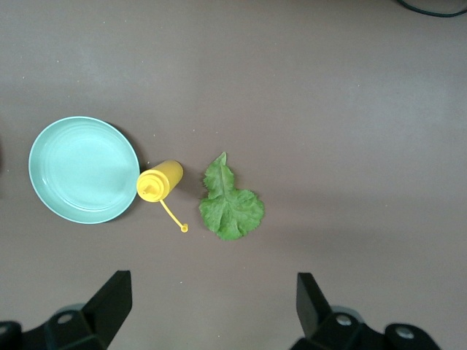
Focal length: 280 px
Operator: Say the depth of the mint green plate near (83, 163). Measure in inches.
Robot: 20.7 in
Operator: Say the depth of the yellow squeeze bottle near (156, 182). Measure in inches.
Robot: 15.4 in
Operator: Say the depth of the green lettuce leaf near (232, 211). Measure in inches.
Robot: 21.5 in
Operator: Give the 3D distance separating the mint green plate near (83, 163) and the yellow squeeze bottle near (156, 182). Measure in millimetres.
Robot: 224 mm
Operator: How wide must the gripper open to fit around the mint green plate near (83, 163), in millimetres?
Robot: 196 mm
